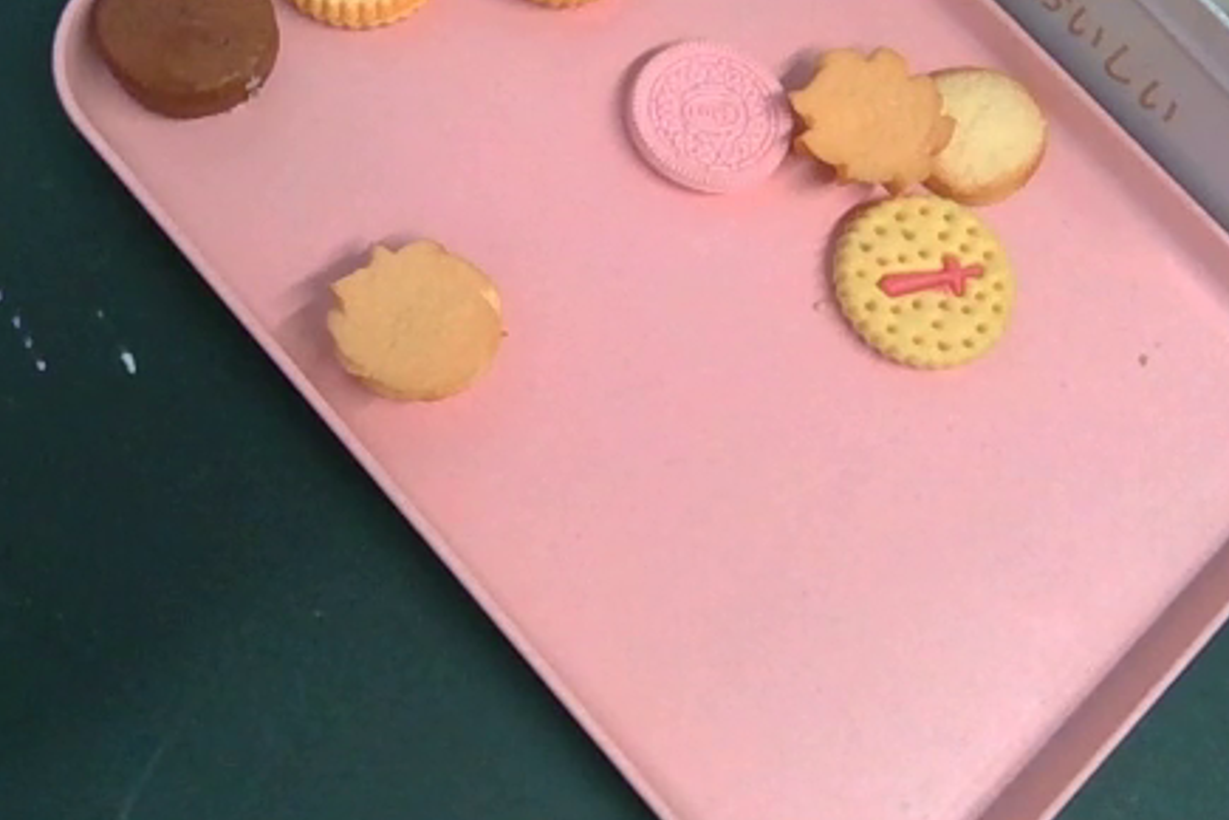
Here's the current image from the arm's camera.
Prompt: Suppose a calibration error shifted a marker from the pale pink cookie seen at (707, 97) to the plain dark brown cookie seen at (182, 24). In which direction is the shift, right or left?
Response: left

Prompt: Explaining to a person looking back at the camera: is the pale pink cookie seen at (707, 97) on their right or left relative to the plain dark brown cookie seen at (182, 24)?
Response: left

